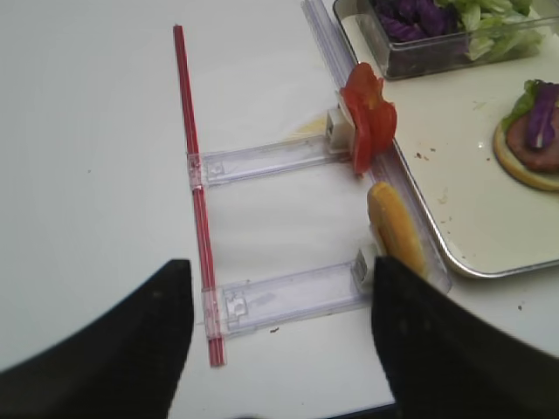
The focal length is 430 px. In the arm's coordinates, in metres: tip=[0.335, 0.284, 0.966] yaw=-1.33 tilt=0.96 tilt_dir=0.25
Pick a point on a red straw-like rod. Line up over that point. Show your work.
Red straw-like rod: pixel (198, 196)
Spot straight below the gripper: (287, 398)
Gap right in the image ≈ -0.077 m
Gap up in the image ≈ 0.166 m
Image right, in the arm's axes = (cos(yaw), sin(yaw)) = (cos(-1.33), sin(-1.33)) = (0.238, -0.971)
Image up, in the arm's axes = (-sin(yaw), cos(yaw)) = (0.971, 0.238)
Move = gap right · image right + gap up · image up = -0.077 · (0.238, -0.971) + 0.166 · (0.971, 0.238) = (0.143, 0.114) m
Target = tip + move = (0.335, 0.284) + (0.143, 0.114) = (0.478, 0.398) m
Distance to move = √(0.143² + 0.114²) = 0.183 m
Lined up before moving (within 0.02 m)? 0.183 ≥ 0.02, so no
